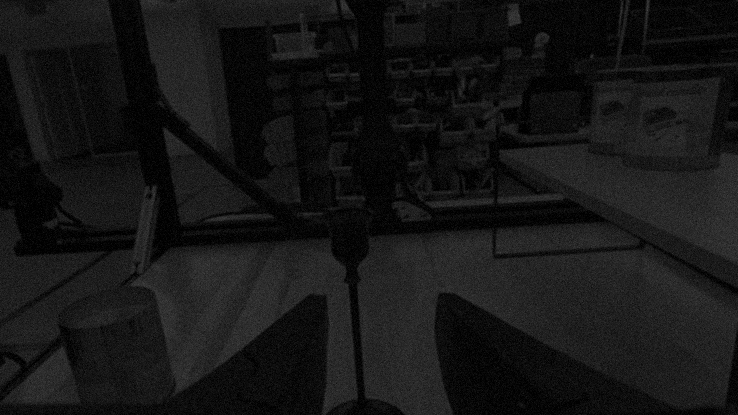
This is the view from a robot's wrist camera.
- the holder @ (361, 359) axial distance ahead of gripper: 162 mm.
